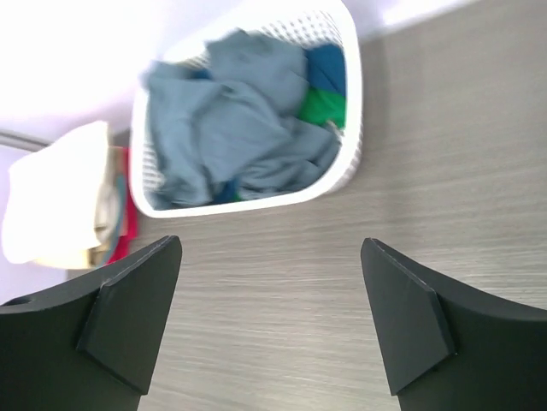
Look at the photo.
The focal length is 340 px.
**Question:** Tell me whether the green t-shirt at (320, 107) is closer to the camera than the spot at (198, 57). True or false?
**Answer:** True.

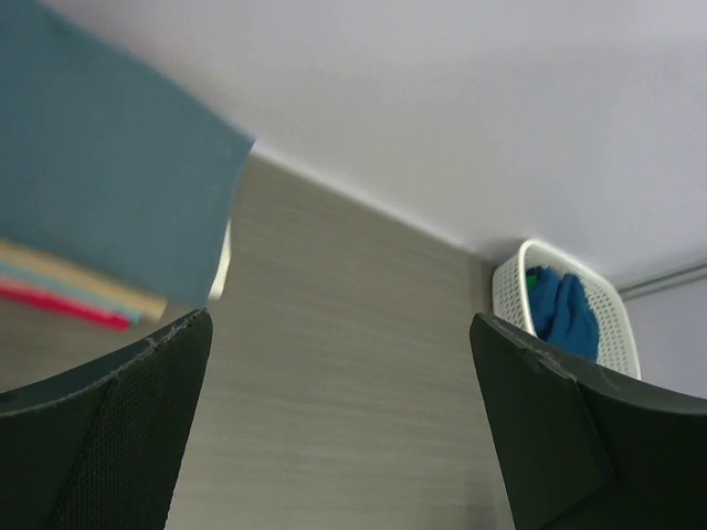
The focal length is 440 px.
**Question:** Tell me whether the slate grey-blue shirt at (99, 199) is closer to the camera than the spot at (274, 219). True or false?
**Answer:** True.

